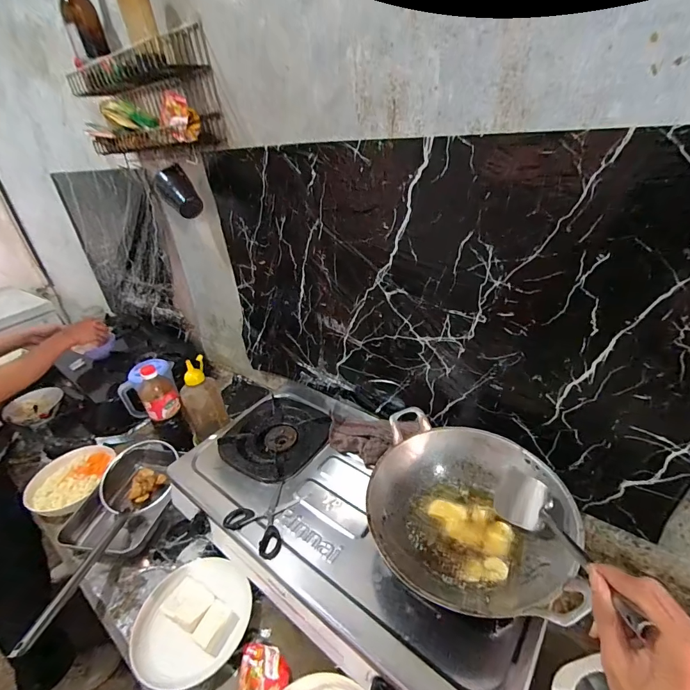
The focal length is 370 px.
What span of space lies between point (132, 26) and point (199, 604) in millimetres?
1012

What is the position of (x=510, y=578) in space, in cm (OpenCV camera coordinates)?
(22.5, 31.7, 50.7)

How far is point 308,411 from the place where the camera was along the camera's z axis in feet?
2.846

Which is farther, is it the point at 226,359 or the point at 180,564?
the point at 226,359

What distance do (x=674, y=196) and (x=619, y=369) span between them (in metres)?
0.227

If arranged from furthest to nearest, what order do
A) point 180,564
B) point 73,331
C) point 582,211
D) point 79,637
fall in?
point 79,637
point 73,331
point 180,564
point 582,211

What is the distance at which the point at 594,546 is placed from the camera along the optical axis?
0.662 metres

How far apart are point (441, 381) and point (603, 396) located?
0.262 metres

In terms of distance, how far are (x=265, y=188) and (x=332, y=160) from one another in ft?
0.633

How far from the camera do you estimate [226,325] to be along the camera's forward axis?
1.128 m

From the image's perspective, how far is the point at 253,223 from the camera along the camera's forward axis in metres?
0.858

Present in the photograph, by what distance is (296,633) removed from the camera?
1.910ft

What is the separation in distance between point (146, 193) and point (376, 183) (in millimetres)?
731

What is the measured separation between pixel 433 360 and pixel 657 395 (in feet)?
1.091

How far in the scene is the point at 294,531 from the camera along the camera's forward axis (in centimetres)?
63.1

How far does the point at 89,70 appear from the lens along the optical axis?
75.5 cm

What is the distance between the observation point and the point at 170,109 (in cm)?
72.1

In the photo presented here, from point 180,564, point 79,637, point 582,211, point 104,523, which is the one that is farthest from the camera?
point 79,637

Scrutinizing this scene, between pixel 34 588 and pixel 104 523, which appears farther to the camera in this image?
pixel 34 588

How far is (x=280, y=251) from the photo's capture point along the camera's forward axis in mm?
850

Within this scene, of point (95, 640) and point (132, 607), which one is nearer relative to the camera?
point (132, 607)

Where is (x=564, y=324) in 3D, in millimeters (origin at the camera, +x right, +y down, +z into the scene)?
(315, -30, 536)

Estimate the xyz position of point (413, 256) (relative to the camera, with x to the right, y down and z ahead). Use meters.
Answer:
(0.117, -0.152, 0.639)
